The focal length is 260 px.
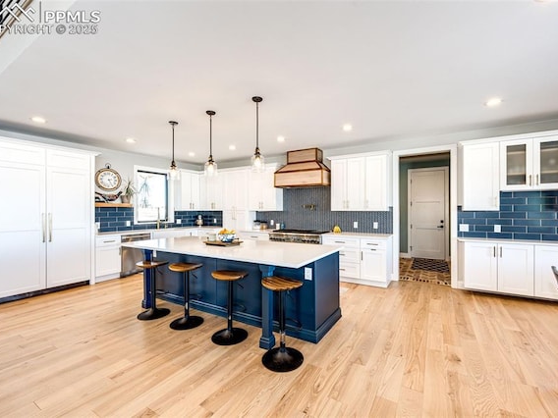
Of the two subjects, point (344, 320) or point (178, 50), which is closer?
point (178, 50)

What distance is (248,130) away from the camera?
4093 mm

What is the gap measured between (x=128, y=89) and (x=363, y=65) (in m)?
2.33

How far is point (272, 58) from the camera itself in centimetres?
208

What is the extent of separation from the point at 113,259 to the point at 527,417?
18.8 ft

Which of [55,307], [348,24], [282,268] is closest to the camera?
[348,24]

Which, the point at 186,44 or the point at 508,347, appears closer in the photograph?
the point at 186,44

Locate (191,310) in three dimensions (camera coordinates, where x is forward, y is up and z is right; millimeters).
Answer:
(3452, -1340, -1148)

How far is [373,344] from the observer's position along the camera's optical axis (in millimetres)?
2453

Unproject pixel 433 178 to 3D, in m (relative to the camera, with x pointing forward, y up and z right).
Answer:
(6.13, 0.76, 3.82)

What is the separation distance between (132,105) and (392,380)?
12.6 ft

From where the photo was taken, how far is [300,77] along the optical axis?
2.38 m

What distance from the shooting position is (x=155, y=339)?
267cm

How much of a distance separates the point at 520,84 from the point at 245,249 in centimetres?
330

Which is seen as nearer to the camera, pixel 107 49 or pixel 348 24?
pixel 348 24

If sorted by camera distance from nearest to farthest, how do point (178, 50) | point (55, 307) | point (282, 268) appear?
point (178, 50) → point (282, 268) → point (55, 307)

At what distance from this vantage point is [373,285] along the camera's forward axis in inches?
168

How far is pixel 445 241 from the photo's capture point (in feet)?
19.6

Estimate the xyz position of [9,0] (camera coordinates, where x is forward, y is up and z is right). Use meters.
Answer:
(2.44, 1.88, -2.41)

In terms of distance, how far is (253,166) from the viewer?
290cm

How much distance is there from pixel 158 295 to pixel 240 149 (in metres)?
3.09

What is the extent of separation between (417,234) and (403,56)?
542 centimetres

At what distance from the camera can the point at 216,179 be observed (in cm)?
655
